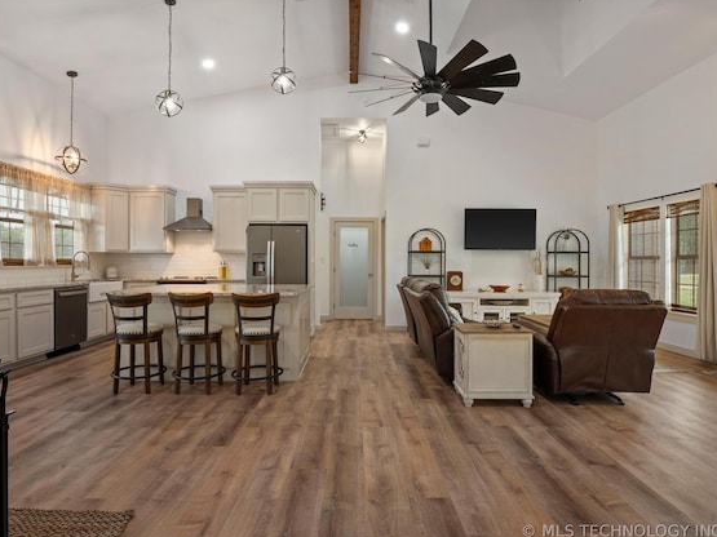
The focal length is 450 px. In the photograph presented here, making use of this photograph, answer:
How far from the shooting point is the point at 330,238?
9351 millimetres

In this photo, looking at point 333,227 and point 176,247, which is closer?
point 176,247

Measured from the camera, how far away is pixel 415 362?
552 centimetres

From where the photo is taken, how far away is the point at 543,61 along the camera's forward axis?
6578mm

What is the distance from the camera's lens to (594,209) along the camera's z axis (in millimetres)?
8046

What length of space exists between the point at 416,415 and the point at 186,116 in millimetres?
6763

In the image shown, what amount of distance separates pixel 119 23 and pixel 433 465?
576 centimetres

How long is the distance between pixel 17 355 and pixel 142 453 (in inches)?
127

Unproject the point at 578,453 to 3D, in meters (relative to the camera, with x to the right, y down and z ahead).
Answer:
(1.40, 1.19, 2.88)

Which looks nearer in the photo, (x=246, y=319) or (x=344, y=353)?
(x=246, y=319)

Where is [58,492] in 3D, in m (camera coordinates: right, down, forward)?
(-1.59, 1.19, 2.38)

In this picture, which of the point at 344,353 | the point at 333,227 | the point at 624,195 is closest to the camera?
the point at 344,353

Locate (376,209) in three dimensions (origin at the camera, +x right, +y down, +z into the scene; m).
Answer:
(0.38, -1.25, 9.56)

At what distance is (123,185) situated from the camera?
300 inches

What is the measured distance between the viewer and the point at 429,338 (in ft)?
15.3

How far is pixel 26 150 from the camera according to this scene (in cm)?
586

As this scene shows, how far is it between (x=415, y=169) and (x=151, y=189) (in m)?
4.51

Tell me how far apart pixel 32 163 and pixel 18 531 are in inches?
216

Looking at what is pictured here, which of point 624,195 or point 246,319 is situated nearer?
point 246,319

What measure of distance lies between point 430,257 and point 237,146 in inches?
156

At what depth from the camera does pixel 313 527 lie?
2082 mm

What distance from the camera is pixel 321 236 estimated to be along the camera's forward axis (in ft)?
30.3

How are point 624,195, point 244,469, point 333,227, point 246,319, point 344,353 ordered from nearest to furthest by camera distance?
1. point 244,469
2. point 246,319
3. point 344,353
4. point 624,195
5. point 333,227
